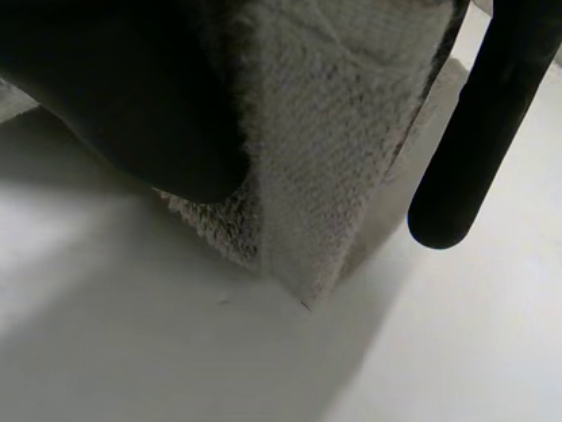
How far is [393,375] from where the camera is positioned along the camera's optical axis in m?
0.168

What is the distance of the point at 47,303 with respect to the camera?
0.439 ft

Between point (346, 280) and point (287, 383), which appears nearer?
point (287, 383)

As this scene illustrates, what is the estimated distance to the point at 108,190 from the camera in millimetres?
164

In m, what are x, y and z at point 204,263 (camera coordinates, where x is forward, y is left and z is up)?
(0.165, 0.024, -0.016)

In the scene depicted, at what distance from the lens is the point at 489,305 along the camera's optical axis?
0.215m

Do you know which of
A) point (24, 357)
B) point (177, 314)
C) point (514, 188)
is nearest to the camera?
point (24, 357)

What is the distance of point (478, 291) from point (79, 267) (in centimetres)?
15.6

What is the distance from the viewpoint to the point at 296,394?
0.148m

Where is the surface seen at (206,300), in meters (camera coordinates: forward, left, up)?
(0.156, 0.022, -0.026)

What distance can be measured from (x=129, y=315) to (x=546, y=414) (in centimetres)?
14.9

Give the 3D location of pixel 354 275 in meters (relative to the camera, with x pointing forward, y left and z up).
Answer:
(0.191, -0.026, -0.023)

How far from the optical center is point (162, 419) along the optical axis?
12.6cm

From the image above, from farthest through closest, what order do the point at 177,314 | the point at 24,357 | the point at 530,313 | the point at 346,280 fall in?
the point at 530,313
the point at 346,280
the point at 177,314
the point at 24,357

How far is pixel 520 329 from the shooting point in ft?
0.701

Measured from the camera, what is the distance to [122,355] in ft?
0.437

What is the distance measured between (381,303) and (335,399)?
1.82 inches

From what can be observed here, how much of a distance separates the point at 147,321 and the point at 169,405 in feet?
0.079

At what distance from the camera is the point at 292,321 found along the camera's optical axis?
0.165 metres

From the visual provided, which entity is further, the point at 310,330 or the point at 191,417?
the point at 310,330

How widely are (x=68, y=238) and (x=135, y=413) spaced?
0.054 metres

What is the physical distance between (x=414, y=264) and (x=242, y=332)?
0.087m

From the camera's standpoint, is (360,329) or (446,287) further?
(446,287)
